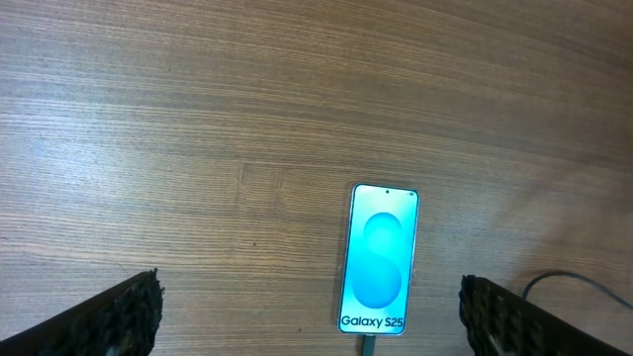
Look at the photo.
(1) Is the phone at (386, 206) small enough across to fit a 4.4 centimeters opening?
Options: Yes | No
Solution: No
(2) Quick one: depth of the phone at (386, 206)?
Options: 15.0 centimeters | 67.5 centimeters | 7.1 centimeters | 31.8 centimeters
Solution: 31.8 centimeters
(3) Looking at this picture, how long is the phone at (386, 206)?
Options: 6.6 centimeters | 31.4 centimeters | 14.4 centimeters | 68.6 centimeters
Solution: 14.4 centimeters
